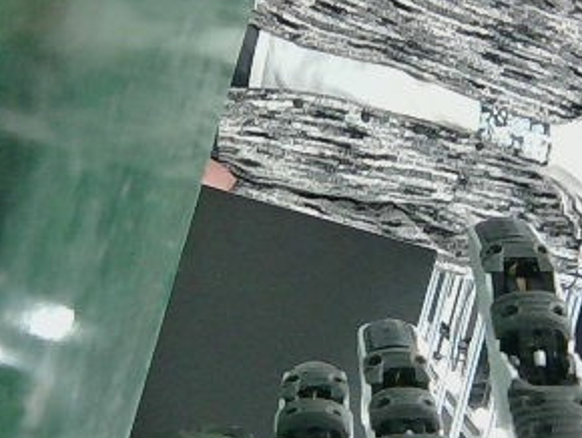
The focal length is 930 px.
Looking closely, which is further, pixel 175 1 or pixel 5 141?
pixel 175 1

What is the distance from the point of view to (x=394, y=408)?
0.722 ft

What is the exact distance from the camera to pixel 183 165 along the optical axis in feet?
0.977

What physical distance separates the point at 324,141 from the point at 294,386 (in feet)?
3.701

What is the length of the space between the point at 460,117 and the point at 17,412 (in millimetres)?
1248

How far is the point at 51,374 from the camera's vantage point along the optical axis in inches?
7.19

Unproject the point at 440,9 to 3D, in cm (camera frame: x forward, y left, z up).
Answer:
(133.8, -21.7, 30.4)

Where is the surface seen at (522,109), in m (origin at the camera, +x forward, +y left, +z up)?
(1.374, -0.346, 0.163)

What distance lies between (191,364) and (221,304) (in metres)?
0.052

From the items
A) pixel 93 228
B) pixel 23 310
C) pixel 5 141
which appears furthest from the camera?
pixel 93 228

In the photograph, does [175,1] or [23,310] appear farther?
[175,1]

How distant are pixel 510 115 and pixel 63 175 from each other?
4.238 feet

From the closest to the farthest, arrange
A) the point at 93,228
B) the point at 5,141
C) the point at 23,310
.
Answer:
1. the point at 5,141
2. the point at 23,310
3. the point at 93,228

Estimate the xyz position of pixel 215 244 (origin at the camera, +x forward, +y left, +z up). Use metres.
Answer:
(0.715, 0.057, -0.019)

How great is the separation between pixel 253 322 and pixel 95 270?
518mm

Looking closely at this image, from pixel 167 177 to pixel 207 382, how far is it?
481 mm

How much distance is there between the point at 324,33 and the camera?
4.372 ft

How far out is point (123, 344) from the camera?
0.269 m

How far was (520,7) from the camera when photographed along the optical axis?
4.462ft

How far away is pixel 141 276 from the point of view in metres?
0.265

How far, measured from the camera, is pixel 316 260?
0.702 meters

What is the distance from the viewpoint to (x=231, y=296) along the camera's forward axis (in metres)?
0.712
